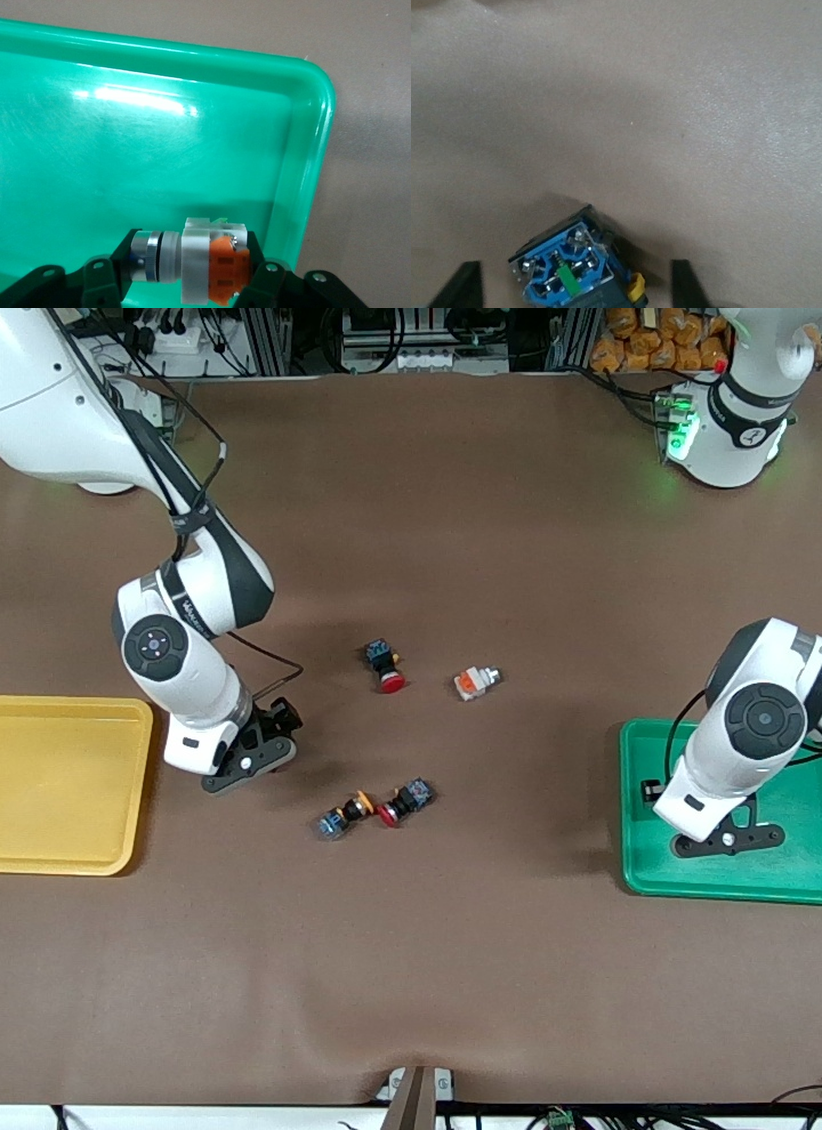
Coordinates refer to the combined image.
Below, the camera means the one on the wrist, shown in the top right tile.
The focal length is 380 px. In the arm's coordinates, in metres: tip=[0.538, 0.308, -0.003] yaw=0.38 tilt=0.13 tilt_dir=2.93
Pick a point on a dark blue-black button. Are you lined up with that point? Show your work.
Dark blue-black button: at (575, 285)
Where the gripper would land: (576, 272)
Error right in the picture ~ 0.004 m
Error up in the picture ~ 0.006 m, after correcting for the viewing angle (in raw pixels, the point is below the landing spot)
Picture right, in the arm's axes = (cos(yaw), sin(yaw)) = (cos(0.38), sin(0.38)) = (0.929, 0.371)
Picture up, in the arm's axes = (-sin(yaw), cos(yaw)) = (-0.371, 0.929)
Move = error right * picture right + error up * picture up = 0.004 * (0.929, 0.371) + 0.006 * (-0.371, 0.929) = (0.001, 0.007) m
New position = tip + move = (0.538, 0.308) + (0.001, 0.007) = (0.539, 0.315) m
Distance to move = sqrt(0.001**2 + 0.007**2) = 0.007 m
Lined up (within 0.02 m)? 0.007 < 0.02, so yes
